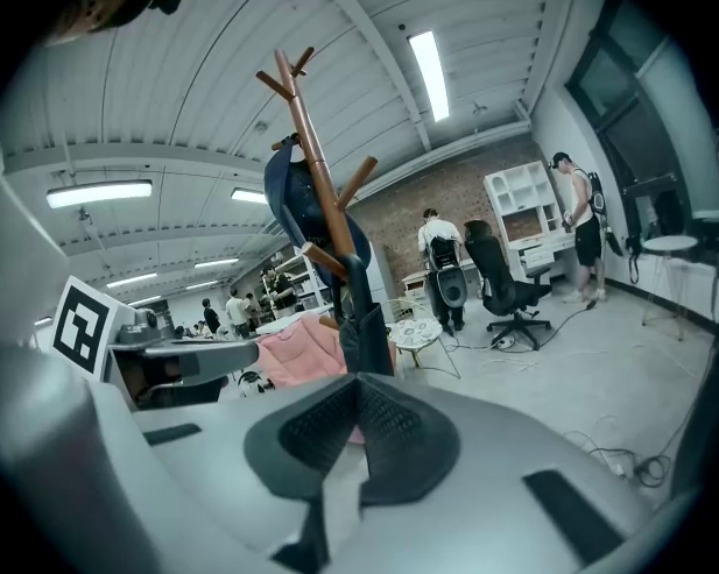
Question: am i right that the spot at pixel (307, 198) is further from camera than the spot at pixel (279, 179)
Answer: Yes

Question: Need the closer of the spot at pixel (402, 191) and the point at (365, 331) to the camera.
Answer: point at (365, 331)

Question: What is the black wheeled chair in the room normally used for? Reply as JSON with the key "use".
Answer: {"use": "sitting at a desk"}

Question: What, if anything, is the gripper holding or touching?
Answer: It appears to be at the wooden coat stand, but whether it is gripping it isn't clear.

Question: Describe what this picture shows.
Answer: A wide-angle gripper view of a large room with a wooden coat stand in front, and people, desks, shelves and chairs in the background under bright ceiling lights.

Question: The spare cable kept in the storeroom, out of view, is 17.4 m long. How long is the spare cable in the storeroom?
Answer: 17.4 m

Question: Can you tell me whether the spot at pixel (237, 395) or the spot at pixel (356, 144) is closer to the camera?
Answer: spot at pixel (237, 395)

